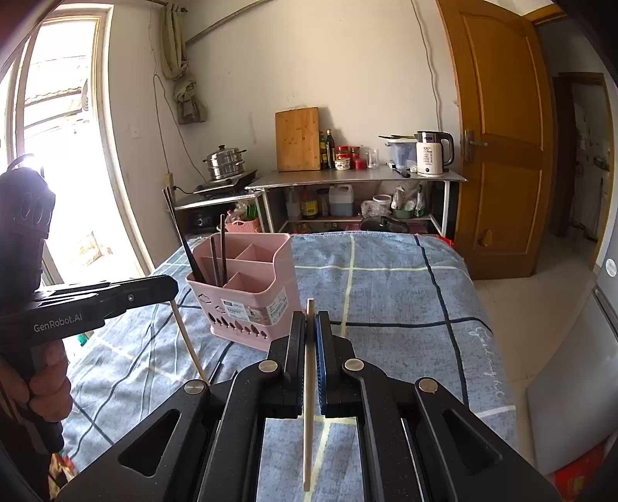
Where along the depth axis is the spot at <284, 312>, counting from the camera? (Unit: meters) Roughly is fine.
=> 0.31 m.
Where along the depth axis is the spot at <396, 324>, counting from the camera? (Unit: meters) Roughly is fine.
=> 0.32 m.
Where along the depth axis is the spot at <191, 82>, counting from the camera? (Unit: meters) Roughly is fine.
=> 1.24 m.
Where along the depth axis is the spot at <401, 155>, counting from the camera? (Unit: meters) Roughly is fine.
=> 1.20 m.
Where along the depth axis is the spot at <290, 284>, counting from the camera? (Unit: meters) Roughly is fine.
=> 0.32 m.
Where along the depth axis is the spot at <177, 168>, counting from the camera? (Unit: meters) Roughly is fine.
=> 1.42 m.
